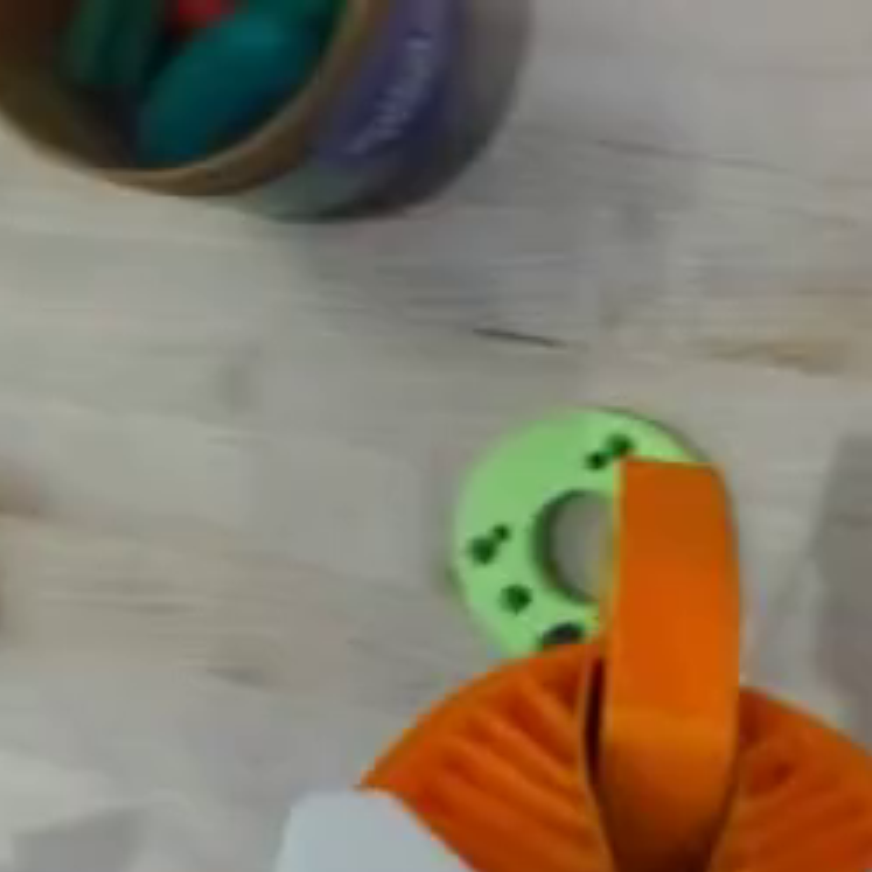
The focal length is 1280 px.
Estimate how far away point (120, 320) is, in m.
0.467
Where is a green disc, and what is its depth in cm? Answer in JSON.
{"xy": [555, 460], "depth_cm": 41.3}
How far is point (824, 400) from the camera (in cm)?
41.2
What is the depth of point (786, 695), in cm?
42.3
